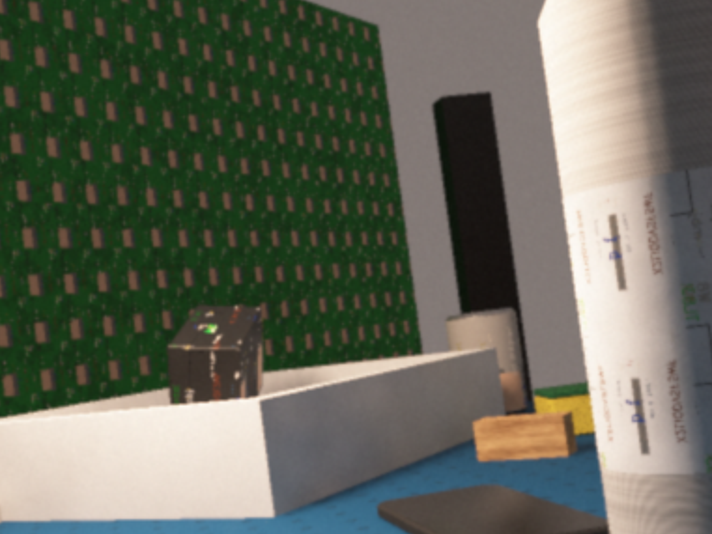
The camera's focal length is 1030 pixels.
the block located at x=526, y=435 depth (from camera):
29.9 in
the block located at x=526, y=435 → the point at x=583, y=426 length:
4.2 in
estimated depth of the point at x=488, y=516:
20.6 in
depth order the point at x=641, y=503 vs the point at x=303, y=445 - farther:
the point at x=303, y=445
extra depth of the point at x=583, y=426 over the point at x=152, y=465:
6.3 in
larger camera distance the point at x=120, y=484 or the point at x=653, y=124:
the point at x=120, y=484
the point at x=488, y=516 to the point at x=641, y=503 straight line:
4.8 in
